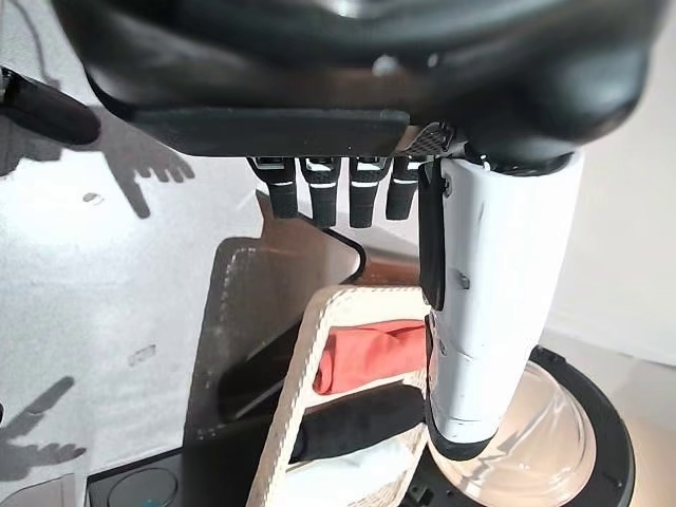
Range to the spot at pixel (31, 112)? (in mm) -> 411 millimetres
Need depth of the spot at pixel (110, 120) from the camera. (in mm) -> 487 millimetres
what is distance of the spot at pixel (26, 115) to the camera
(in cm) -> 41.1 centimetres
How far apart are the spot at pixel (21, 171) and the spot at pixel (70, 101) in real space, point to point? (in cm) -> 10.7 centimetres
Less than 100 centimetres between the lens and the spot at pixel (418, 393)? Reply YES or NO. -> YES
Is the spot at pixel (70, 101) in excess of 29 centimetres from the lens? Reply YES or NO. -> YES
